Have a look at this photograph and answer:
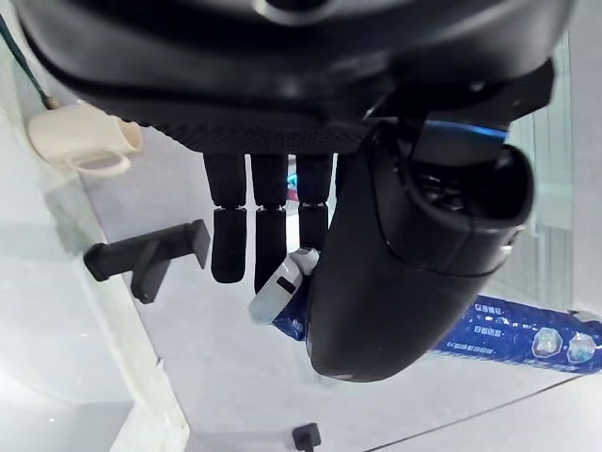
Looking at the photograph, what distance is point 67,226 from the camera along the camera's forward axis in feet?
1.352

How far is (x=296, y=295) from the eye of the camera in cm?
11.8

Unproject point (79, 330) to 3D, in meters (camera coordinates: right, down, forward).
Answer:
(-0.348, 0.135, 0.416)

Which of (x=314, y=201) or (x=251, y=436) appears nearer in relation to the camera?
(x=314, y=201)

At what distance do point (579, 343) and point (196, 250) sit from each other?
1.453 feet

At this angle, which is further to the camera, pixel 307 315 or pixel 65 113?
pixel 65 113

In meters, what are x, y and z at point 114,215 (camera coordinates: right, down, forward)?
(-0.357, -0.040, 0.502)

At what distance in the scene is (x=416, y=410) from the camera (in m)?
0.675

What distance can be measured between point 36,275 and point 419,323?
52.4 cm

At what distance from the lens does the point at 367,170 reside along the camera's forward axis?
0.053 metres

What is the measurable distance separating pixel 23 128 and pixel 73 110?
0.066 m

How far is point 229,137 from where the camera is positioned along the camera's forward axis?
78 millimetres

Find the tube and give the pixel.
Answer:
[528,333]

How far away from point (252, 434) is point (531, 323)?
674mm

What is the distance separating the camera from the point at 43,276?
391mm

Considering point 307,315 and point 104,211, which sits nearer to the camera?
point 307,315

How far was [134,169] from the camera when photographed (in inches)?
19.34

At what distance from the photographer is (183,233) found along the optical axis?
17.82 inches
